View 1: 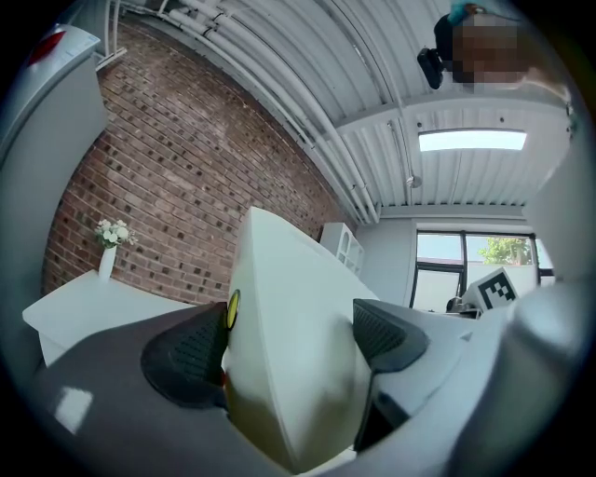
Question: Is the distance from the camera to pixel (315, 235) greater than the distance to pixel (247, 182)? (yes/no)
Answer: Yes

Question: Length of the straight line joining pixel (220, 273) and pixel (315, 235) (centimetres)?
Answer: Roughly 114.1cm

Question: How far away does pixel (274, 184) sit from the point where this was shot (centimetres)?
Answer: Roughly 124.5cm

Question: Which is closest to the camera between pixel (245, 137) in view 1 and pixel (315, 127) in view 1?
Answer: Pixel (245, 137) in view 1

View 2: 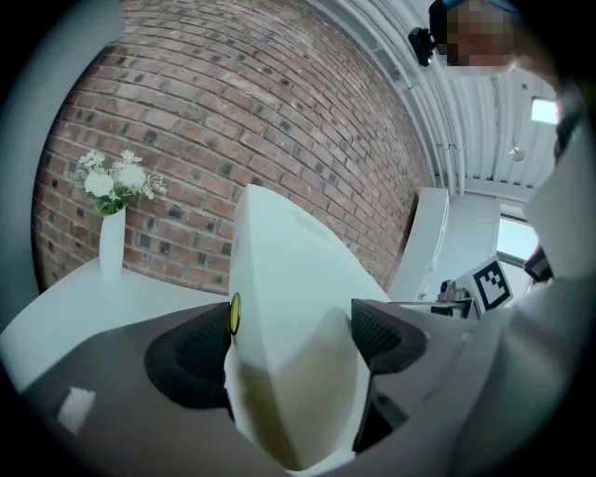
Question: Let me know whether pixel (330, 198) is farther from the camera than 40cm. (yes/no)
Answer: Yes

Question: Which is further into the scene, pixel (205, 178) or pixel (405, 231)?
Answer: Pixel (405, 231)

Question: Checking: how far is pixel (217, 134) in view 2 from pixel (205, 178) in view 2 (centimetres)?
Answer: Roughly 13.9cm

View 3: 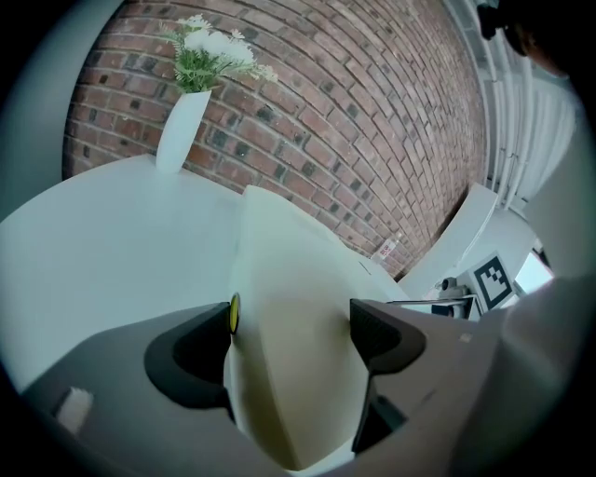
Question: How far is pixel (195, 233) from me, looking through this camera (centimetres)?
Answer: Roughly 20.3cm

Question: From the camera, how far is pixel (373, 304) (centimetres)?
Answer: Roughly 7.2cm

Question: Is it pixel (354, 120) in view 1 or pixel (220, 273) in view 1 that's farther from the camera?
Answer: Pixel (354, 120) in view 1

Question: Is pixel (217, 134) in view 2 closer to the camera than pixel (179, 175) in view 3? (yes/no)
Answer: No

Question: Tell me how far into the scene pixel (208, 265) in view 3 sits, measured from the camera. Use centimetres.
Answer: Roughly 17.9cm

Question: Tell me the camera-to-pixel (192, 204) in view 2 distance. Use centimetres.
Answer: Roughly 35.3cm

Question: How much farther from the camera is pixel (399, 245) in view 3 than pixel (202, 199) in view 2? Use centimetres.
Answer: 48.2cm

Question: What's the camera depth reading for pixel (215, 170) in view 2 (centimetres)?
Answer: Roughly 36.2cm

